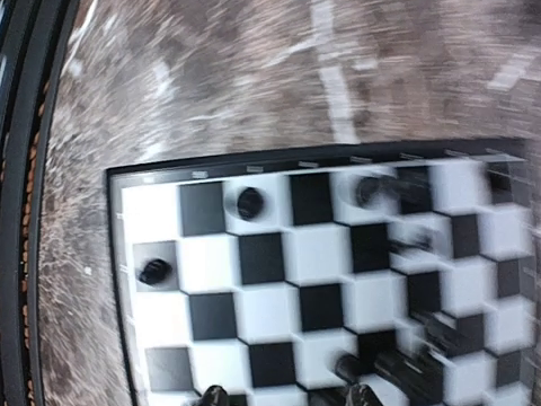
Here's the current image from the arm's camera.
**Depth reading at the spot at (x=342, y=213)? Give it in cm.**
It's 22.0 centimeters away.

**How far into the scene is the spot at (x=281, y=93), counting from the camera? Give it in cm.**
I'd say 24.4 centimeters.

**Distance from camera to the spot at (x=361, y=297): does it exceed 40 centimeters? (yes/no)**
No.

**depth of the spot at (x=147, y=98)
Give it in cm.**
Around 24.5 centimeters.

**Distance of the spot at (x=171, y=59) relative to the spot at (x=342, y=213)? Give it in cm.**
It's about 15.3 centimeters.

**Give me the range from the camera to the spot at (x=351, y=273). Give it in cm.**
The camera is 21.7 centimeters from the spot at (x=351, y=273).

**How far into the scene is the spot at (x=171, y=59), counting from the camera? Give it in cm.**
Maybe 24.7 centimeters.

